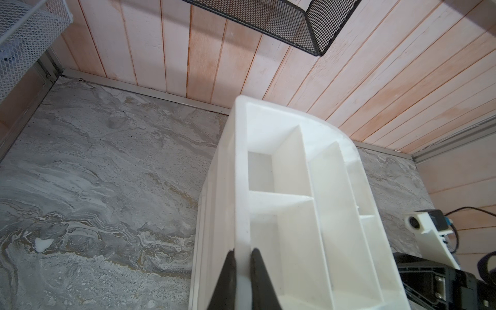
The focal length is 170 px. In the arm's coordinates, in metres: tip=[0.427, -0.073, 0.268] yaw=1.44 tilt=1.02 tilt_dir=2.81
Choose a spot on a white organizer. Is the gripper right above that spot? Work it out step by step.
White organizer: pixel (295, 166)
Going straight down, the gripper lands at: (243, 257)
Gap right in the picture ≈ 0.066 m
Gap up in the picture ≈ 0.078 m
Picture right, in the arm's axes = (cos(yaw), sin(yaw)) = (cos(1.44), sin(1.44)) = (0.130, 0.991)
Picture up, in the arm's axes = (-sin(yaw), cos(yaw)) = (-0.991, 0.130)
Move = gap right · picture right + gap up · picture up = 0.066 · (0.130, 0.991) + 0.078 · (-0.991, 0.130) = (-0.069, 0.076) m
New position = tip + move = (0.427, -0.073) + (-0.069, 0.076) = (0.358, 0.003) m
Length of the move = √((-0.069)² + 0.076²) = 0.103 m
Lined up (within 0.02 m)? 0.103 ≥ 0.02, so no
